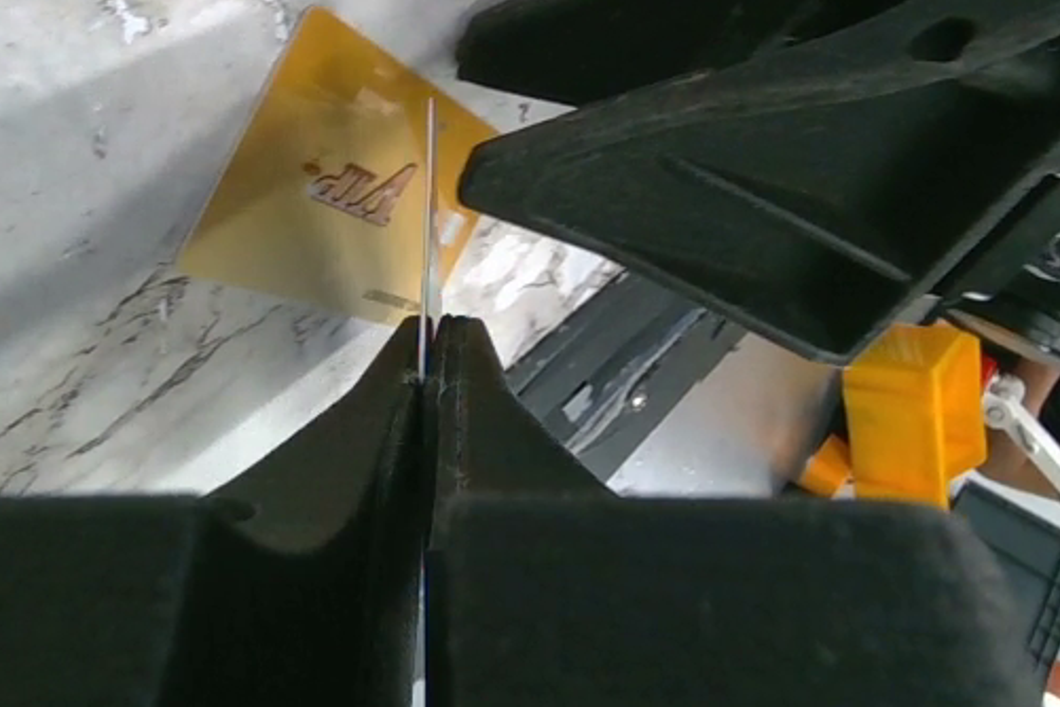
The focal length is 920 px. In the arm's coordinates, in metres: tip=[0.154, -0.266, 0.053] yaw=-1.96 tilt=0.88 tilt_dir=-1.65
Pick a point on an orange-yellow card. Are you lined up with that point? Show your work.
Orange-yellow card: pixel (312, 229)
Going straight down, the gripper lands at: (251, 221)
Gap right in the picture ≈ 0.014 m
Gap up in the picture ≈ -0.010 m
Picture right, in the arm's axes = (cos(yaw), sin(yaw)) = (cos(-1.96), sin(-1.96)) = (-0.379, -0.925)
Picture up, in the arm's axes = (-sin(yaw), cos(yaw)) = (0.925, -0.379)
Move = gap right · picture right + gap up · picture up = 0.014 · (-0.379, -0.925) + (-0.010) · (0.925, -0.379) = (-0.015, -0.009) m
Goal = tip + move = (0.154, -0.266) + (-0.015, -0.009) = (0.139, -0.275) m
Distance to move = √((-0.015)² + (-0.009)²) = 0.017 m
Lined up (within 0.02 m)? 0.017 < 0.02, so yes
